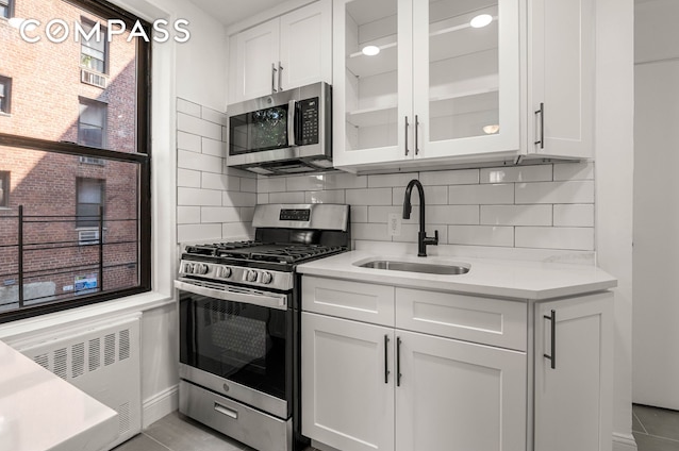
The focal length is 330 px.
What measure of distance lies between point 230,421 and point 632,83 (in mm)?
2586

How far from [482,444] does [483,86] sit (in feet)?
4.94

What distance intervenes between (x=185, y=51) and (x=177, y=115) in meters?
0.42

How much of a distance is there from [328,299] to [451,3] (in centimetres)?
154

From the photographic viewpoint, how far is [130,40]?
6.31 feet

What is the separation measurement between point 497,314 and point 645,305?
145cm

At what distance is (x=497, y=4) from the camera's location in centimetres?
147

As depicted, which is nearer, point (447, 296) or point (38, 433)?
point (38, 433)

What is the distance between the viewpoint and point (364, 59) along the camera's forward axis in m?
1.82

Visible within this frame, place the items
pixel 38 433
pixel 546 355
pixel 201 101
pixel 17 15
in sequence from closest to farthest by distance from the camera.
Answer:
pixel 38 433, pixel 546 355, pixel 17 15, pixel 201 101

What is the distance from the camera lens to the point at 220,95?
2282 mm

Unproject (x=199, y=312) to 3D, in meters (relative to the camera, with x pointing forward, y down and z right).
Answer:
(1.84, 0.49, -0.78)

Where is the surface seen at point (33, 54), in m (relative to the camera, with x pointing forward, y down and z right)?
(1.56, -0.81, -1.45)

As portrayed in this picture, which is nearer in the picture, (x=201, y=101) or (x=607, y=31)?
(x=607, y=31)

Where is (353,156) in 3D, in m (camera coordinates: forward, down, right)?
(1.80, -0.38, 0.08)

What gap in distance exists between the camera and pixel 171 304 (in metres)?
2.00

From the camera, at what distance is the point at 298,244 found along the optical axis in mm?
2225

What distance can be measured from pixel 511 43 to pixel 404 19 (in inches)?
20.5

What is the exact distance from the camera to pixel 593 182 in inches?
62.7

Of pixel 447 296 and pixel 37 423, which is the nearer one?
pixel 37 423

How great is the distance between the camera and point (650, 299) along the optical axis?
192 cm

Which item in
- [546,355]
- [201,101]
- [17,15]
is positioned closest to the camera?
[546,355]

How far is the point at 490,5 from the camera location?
1.50 meters
